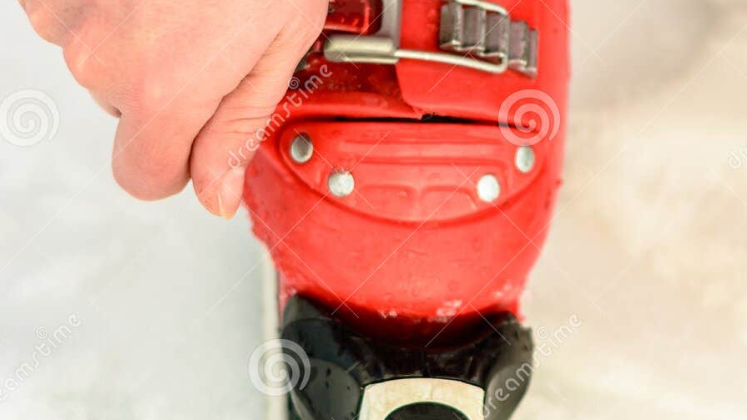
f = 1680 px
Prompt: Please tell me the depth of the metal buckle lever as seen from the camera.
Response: Approx. 0.664 meters

